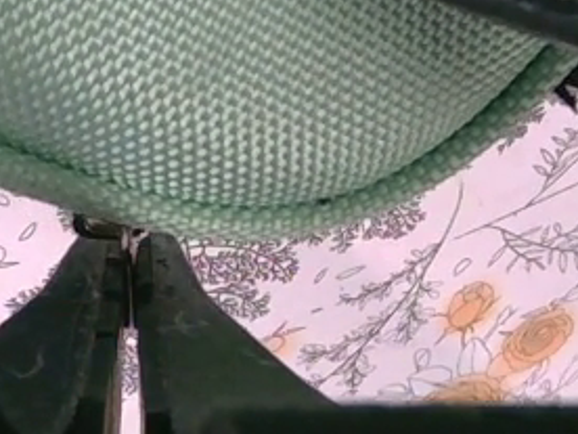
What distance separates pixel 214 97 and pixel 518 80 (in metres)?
0.037

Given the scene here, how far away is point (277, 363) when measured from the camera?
90 millimetres

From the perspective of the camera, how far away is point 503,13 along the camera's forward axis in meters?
0.076

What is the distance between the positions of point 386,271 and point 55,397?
213mm

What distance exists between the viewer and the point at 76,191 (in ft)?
0.336

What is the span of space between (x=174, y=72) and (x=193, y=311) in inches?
1.06

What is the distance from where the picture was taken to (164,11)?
9.3 cm

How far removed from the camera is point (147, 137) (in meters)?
0.101

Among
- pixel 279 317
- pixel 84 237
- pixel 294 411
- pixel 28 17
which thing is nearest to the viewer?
pixel 294 411

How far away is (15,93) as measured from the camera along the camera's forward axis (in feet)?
0.308

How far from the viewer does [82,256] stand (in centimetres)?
12.0

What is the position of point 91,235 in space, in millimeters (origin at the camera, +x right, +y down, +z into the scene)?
(-29, 3, 129)

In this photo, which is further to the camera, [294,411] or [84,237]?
[84,237]

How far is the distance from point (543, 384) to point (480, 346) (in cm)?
4.4

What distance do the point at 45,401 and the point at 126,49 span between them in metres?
0.039

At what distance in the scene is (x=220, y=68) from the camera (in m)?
0.098

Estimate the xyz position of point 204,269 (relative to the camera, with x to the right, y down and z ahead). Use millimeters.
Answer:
(-25, 15, 256)

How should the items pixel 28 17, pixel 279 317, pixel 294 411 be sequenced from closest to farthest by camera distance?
1. pixel 294 411
2. pixel 28 17
3. pixel 279 317

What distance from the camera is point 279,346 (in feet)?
0.945

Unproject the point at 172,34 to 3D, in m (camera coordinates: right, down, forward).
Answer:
(-0.013, -0.020, 0.095)

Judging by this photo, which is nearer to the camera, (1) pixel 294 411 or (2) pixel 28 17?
(1) pixel 294 411

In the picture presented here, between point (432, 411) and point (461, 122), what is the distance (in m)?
0.079

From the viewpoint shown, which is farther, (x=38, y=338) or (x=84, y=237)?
(x=84, y=237)
